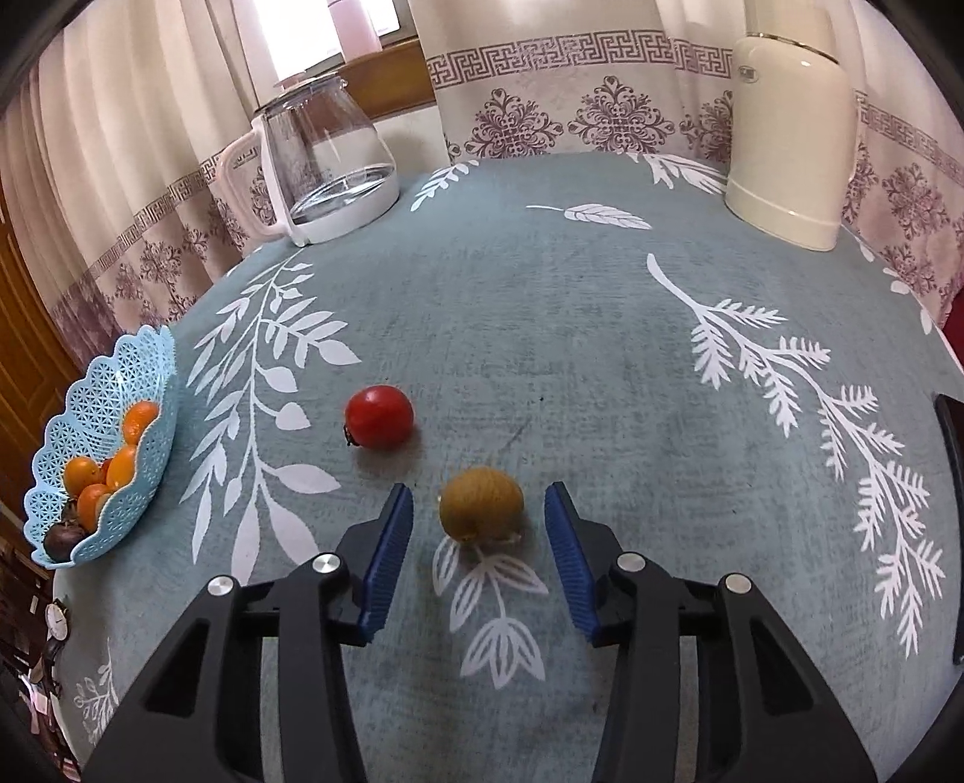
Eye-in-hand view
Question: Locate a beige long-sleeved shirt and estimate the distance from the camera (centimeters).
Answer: Not found.

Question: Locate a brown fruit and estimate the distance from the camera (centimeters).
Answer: (481, 503), 12 cm

